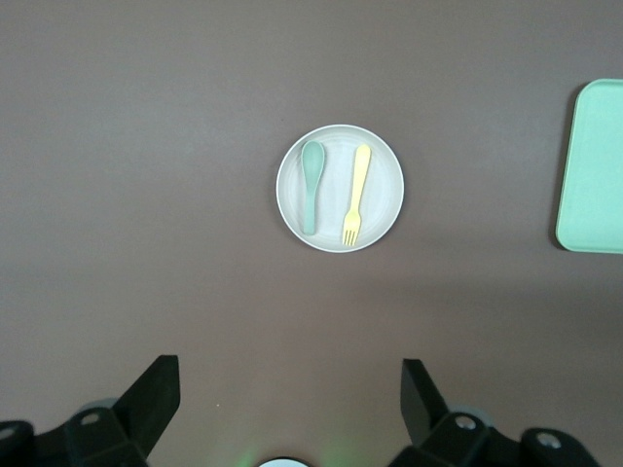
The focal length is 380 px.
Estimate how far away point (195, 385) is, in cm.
66.6
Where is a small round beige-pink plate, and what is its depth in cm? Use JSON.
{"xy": [333, 221], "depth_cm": 61.9}
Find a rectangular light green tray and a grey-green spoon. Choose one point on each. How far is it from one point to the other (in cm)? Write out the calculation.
Rectangular light green tray: pixel (590, 165), depth ≈ 59.6 cm
Grey-green spoon: pixel (311, 185), depth ≈ 60.5 cm
Offset across the image ≈ 44.5 cm
Depth offset = 60.5 - 59.6 = 0.9 cm
Straight-line distance = √(offset across the image² + depth offset²) = √(44.5² + 0.9²) = 44.5 cm
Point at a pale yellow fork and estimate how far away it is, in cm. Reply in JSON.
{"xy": [354, 194], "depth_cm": 60.5}
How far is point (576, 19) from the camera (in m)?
0.569
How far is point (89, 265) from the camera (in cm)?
63.9
